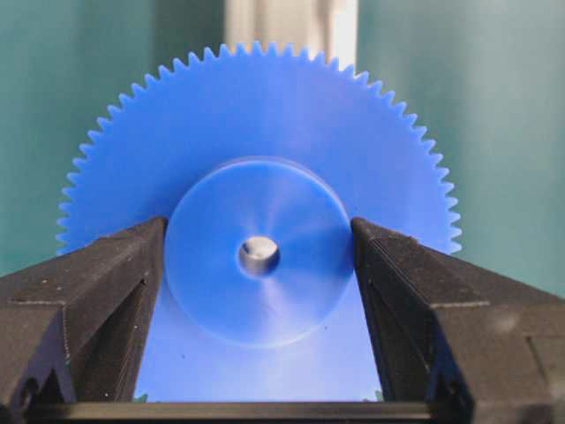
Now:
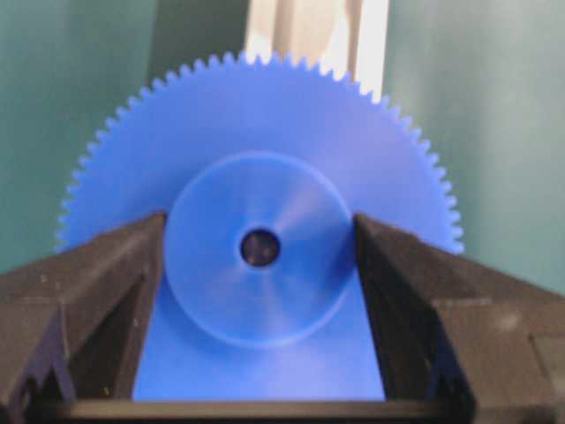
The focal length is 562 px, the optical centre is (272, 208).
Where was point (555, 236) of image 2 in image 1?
hidden
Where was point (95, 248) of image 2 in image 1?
on the gripper
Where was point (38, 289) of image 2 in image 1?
on the gripper
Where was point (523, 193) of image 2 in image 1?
hidden
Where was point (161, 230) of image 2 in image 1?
moved
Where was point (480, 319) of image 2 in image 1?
on the gripper
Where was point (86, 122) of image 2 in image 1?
hidden
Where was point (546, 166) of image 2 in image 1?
hidden
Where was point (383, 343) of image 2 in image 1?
on the gripper
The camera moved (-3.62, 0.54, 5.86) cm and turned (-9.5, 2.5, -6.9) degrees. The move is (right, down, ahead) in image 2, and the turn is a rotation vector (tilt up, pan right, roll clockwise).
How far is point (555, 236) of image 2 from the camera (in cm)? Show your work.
Match in image 1: hidden, so can't triangulate
Estimated depth ≈ 21.7 cm
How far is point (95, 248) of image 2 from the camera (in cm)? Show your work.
Match in image 1: it moves with the camera, so can't triangulate
Estimated depth ≈ 11.7 cm
